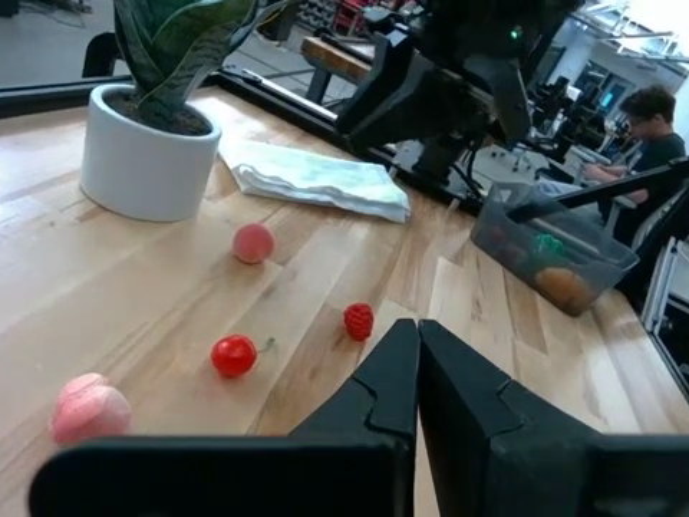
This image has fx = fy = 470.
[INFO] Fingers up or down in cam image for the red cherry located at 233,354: down
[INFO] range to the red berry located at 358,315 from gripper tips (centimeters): 24.8
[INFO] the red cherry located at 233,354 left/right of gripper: left
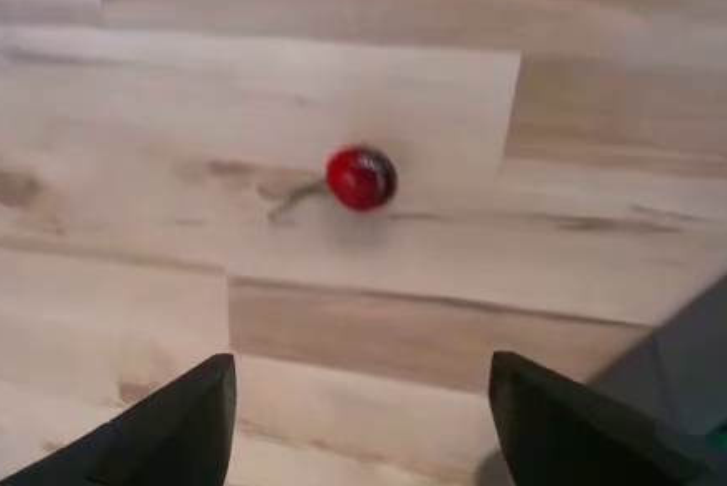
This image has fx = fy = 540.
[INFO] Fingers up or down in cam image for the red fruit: up
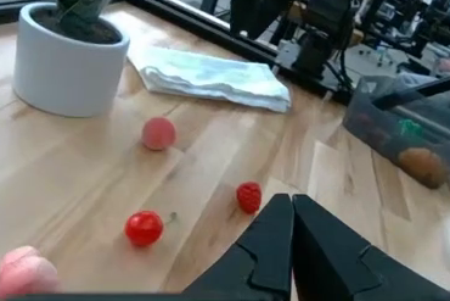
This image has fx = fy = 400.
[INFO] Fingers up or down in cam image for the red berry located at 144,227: down
